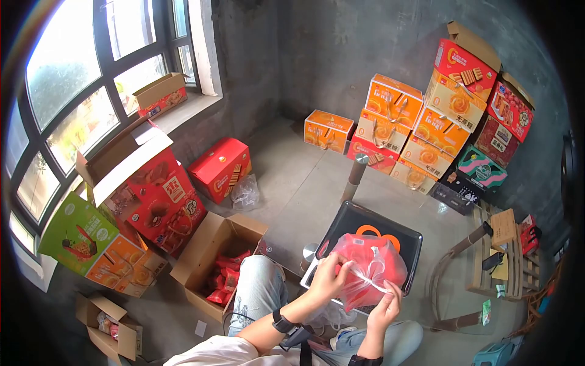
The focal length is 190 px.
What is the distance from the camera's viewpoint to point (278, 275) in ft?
1.999

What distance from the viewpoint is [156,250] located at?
2.736 ft

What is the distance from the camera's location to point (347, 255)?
43.3 centimetres

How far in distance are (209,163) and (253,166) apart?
0.393m

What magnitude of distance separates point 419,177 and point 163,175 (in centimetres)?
175.8

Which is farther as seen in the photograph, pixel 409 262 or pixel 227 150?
pixel 227 150

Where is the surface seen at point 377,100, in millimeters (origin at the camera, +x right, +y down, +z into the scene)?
(610, -552, 1142)

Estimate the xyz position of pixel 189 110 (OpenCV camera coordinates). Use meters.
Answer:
(-0.713, -0.480, 1.117)

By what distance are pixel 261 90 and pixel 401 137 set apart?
122.4 centimetres

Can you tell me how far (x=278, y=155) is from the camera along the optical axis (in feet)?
5.243

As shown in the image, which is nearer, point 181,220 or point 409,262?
point 409,262

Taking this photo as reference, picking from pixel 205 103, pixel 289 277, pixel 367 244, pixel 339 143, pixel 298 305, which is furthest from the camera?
pixel 339 143

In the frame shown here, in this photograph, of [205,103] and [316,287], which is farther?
[205,103]

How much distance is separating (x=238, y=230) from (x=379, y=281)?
0.762 metres

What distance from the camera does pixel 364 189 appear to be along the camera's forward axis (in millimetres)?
1412

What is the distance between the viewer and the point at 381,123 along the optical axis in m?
1.221

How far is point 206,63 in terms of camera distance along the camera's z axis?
1.077 m

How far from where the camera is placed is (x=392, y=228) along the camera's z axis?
582 mm

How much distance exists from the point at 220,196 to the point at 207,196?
9.1 cm

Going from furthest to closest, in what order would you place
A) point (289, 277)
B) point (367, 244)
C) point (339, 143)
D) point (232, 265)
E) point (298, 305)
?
point (339, 143) > point (289, 277) > point (232, 265) > point (367, 244) > point (298, 305)

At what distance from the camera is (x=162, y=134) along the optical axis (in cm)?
61.0

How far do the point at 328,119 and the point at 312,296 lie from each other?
4.813 feet

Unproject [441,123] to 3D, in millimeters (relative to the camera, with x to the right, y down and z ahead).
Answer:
(1001, -365, 914)
